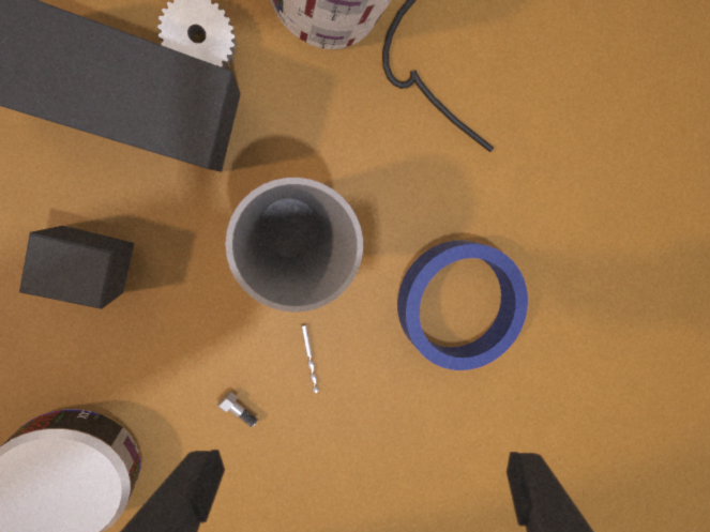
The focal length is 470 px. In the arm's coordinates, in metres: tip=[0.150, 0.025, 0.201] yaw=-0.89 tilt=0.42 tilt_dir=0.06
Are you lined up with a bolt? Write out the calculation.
Bolt: pixel (236, 409)
Going straight down, the gripper lands at: (309, 296)
Gap right in the picture ≈ -0.056 m
Gap up in the picture ≈ -0.077 m
Picture right, in the arm's axes = (cos(yaw), sin(yaw)) = (cos(-0.89), sin(-0.89)) = (0.629, -0.777)
Picture up, in the arm's axes = (-sin(yaw), cos(yaw)) = (0.777, 0.629)
Move = gap right × picture right + gap up × picture up = -0.056 × (0.629, -0.777) + (-0.077) × (0.777, 0.629) = (-0.095, -0.005) m
New position = tip + move = (0.150, 0.025) + (-0.095, -0.005) = (0.055, 0.020) m
Length of the move = √((-0.095)² + (-0.005)²) = 0.095 m
Lined up (within 0.02 m)? 0.095 ≥ 0.02, so no
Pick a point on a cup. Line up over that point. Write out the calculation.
Cup: pixel (293, 244)
Going straight down, the gripper lands at: (309, 296)
Gap right in the picture ≈ -0.010 m
Gap up in the picture ≈ 0.039 m
Picture right, in the arm's axes = (cos(yaw), sin(yaw)) = (cos(-0.89), sin(-0.89)) = (0.629, -0.777)
Picture up, in the arm's axes = (-sin(yaw), cos(yaw)) = (0.777, 0.629)
Move = gap right × picture right + gap up × picture up = -0.010 × (0.629, -0.777) + 0.039 × (0.777, 0.629) = (0.024, 0.032) m
New position = tip + move = (0.150, 0.025) + (0.024, 0.032) = (0.174, 0.057) m
Length of the move = √(0.024² + 0.032²) = 0.040 m
Lined up already (within 0.02 m)? 0.040 ≥ 0.02, so no
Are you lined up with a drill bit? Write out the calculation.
Drill bit: pixel (310, 355)
Going straight down, the gripper lands at: (309, 296)
Gap right in the picture ≈ -0.002 m
Gap up in the picture ≈ -0.044 m
Picture right, in the arm's axes = (cos(yaw), sin(yaw)) = (cos(-0.89), sin(-0.89)) = (0.629, -0.777)
Picture up, in the arm's axes = (-sin(yaw), cos(yaw)) = (0.777, 0.629)
Move = gap right × picture right + gap up × picture up = -0.002 × (0.629, -0.777) + (-0.044) × (0.777, 0.629) = (-0.035, -0.026) m
New position = tip + move = (0.150, 0.025) + (-0.035, -0.026) = (0.115, -0.001) m
Length of the move = √((-0.035)² + (-0.026)²) = 0.044 m
Lined up (within 0.02 m)? 0.044 ≥ 0.02, so no
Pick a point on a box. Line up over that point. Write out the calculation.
Box: pixel (115, 84)
Going straight down, the gripper lands at: (309, 296)
Gap right in the picture ≈ -0.093 m
Gap up in the picture ≈ 0.128 m
Picture right, in the arm's axes = (cos(yaw), sin(yaw)) = (cos(-0.89), sin(-0.89)) = (0.629, -0.777)
Picture up, in the arm's axes = (-sin(yaw), cos(yaw)) = (0.777, 0.629)
Move = gap right × picture right + gap up × picture up = -0.093 × (0.629, -0.777) + 0.128 × (0.777, 0.629) = (0.041, 0.153) m
New position = tip + move = (0.150, 0.025) + (0.041, 0.153) = (0.191, 0.178) m
Length of the move = √(0.041² + 0.153²) = 0.158 m
Lined up already (within 0.02 m)? 0.158 ≥ 0.02, so no
